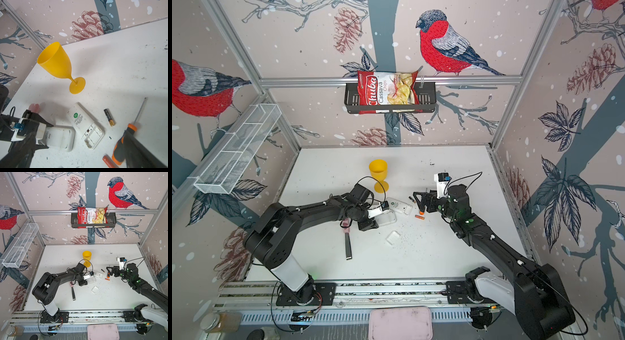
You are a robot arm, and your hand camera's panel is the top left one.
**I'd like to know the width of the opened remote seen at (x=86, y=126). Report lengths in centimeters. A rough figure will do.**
Approximately 5 centimeters

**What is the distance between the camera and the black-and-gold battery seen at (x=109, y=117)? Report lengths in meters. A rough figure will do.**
Approximately 0.24 meters

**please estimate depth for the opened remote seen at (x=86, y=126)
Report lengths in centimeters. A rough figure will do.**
Approximately 25 centimeters

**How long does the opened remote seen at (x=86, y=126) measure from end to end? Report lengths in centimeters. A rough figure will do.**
Approximately 12 centimeters

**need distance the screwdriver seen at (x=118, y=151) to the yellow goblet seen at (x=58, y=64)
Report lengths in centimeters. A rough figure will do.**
Approximately 23 centimeters

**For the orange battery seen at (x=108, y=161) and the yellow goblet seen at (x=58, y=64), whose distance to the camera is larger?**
The yellow goblet

